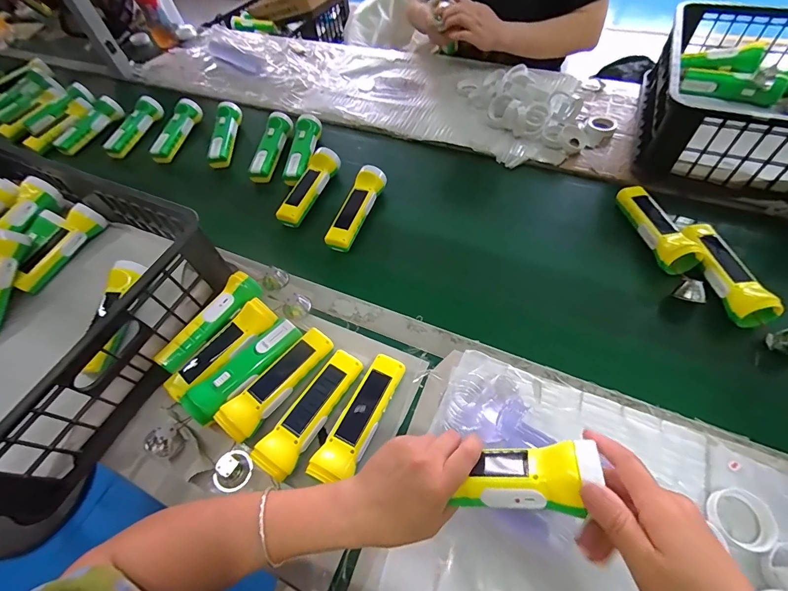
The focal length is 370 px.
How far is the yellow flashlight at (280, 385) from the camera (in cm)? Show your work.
Opposite edges: (323, 334), (225, 432)
Physical size ≈ 17.9 cm
Size in the image = √((323 - 225)² + (432 - 334)²) = 139 px
Depth = focal length × physical size / size in the image = 370 × 17.9 / 139 = 47.6 cm
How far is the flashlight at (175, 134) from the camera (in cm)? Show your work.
Opposite edges: (195, 101), (158, 163)
Physical size ≈ 16.3 cm
Size in the image = √((195 - 158)² + (163 - 101)²) = 72 px
Depth = focal length × physical size / size in the image = 370 × 16.3 / 72 = 83.8 cm
